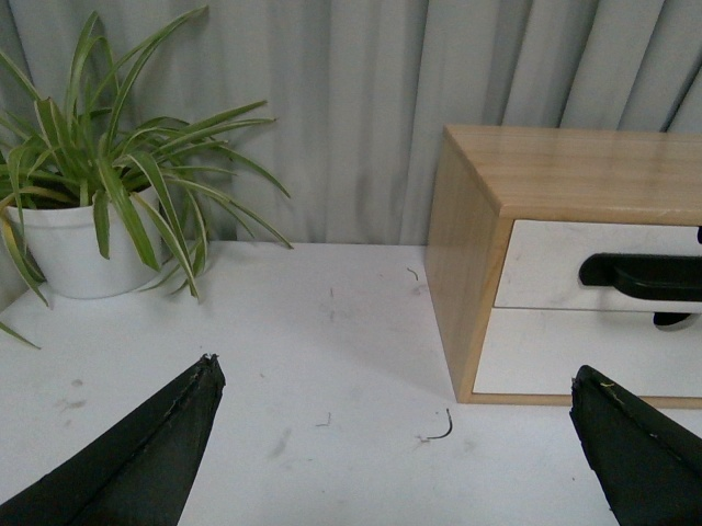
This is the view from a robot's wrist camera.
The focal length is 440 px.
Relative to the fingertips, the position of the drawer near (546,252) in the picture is higher.
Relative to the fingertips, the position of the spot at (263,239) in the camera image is higher.
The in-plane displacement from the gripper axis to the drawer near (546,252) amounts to 142 mm to the right and 87 mm down.
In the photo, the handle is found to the right of the gripper.
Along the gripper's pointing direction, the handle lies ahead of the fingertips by 200 mm.
